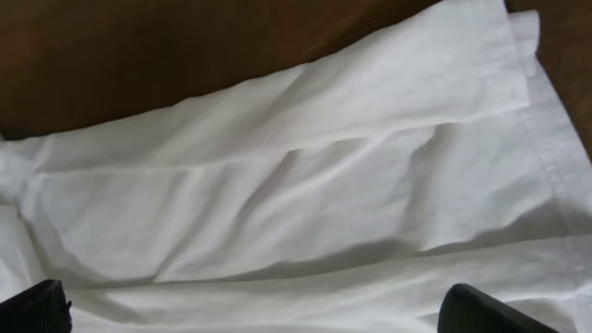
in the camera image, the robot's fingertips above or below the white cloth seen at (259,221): Below.
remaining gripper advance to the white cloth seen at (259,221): 176 mm.
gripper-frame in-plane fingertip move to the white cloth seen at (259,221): Right 3 mm / down 94 mm.
